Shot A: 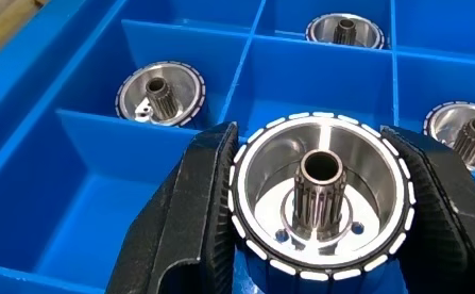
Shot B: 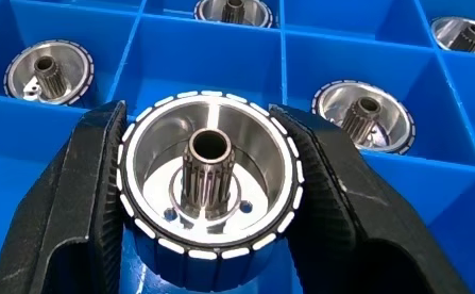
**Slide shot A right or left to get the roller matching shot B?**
Left.

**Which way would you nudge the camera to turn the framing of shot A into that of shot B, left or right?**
Right.

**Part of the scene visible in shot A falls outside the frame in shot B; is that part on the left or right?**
Left.

